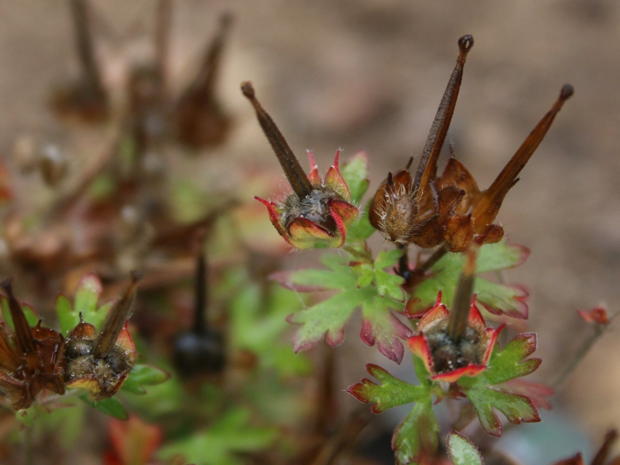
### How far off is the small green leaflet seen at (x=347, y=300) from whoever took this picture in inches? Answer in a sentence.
The camera depth at the small green leaflet seen at (x=347, y=300) is 3.5 inches.

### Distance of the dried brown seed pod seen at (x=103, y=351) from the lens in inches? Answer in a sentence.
As far as I can tell, the dried brown seed pod seen at (x=103, y=351) is 3.2 inches from the camera.

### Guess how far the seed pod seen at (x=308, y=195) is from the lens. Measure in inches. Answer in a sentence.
The estimated depth of the seed pod seen at (x=308, y=195) from the camera is 3.3 inches.

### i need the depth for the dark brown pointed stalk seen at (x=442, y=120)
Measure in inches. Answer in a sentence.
The depth of the dark brown pointed stalk seen at (x=442, y=120) is 3.2 inches.

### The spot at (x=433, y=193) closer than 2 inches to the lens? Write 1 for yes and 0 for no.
0

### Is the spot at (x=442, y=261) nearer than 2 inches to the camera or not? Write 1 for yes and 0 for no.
0

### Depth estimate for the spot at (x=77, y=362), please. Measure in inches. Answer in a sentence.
From the lens, the spot at (x=77, y=362) is about 3.2 inches away.

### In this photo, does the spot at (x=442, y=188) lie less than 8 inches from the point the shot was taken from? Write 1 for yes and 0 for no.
1

